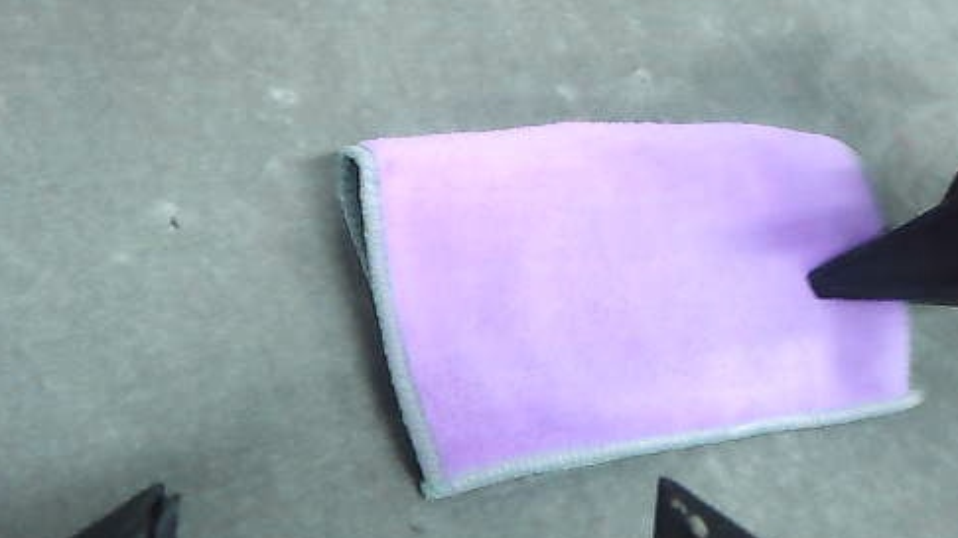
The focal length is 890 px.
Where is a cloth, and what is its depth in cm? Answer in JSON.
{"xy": [592, 292], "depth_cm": 32.2}
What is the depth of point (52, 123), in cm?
28.8
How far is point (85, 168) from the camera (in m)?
0.285
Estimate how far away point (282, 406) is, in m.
0.273
